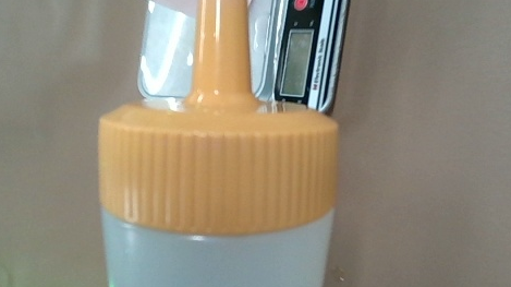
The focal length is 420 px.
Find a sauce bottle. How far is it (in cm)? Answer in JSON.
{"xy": [216, 251], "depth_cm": 7.5}
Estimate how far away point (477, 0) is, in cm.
29.9
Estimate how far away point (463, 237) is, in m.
0.294
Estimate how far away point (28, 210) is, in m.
0.565
